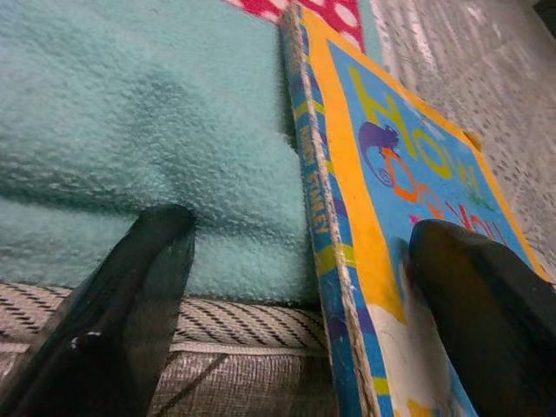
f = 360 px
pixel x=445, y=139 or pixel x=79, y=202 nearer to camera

pixel x=79, y=202

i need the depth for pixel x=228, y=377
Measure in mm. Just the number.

83

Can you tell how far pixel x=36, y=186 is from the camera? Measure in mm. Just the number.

72

